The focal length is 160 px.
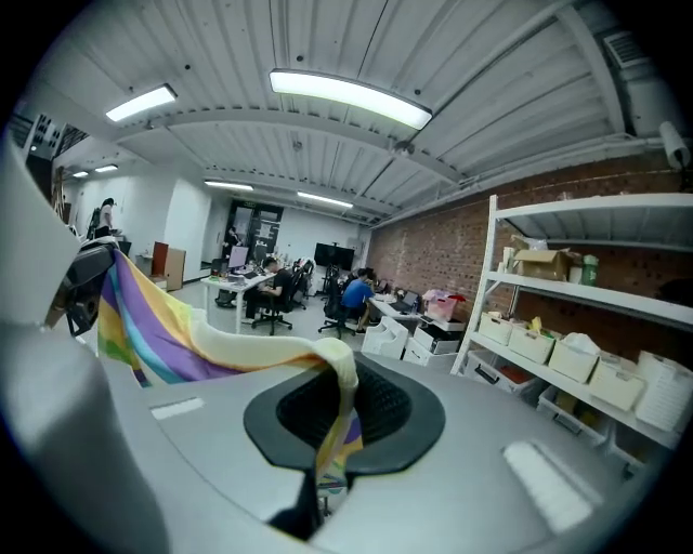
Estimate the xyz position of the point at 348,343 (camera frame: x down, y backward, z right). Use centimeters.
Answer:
(117.0, -257.4, -1.2)

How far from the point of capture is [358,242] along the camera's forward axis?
487.3cm

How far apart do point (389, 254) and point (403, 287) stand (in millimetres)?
1110

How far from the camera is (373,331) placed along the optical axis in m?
2.003

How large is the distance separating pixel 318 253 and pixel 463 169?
155.37 inches

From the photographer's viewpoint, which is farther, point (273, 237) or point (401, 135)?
point (273, 237)

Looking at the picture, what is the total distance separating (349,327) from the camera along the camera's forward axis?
3.087 metres

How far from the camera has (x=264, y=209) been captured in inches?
172.19

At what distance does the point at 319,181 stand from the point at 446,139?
8.546 feet

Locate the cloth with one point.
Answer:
[185,329]

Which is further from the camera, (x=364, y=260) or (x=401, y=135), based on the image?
(x=364, y=260)

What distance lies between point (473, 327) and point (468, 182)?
183.5 centimetres

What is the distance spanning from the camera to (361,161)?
2.276m

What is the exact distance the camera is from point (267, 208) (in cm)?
438.9

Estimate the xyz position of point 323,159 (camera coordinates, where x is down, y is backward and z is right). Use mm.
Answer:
(-1895, -2384, -427)

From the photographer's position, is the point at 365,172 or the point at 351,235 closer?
the point at 365,172

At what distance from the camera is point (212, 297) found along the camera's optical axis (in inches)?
116.24

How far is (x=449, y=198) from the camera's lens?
199.5cm
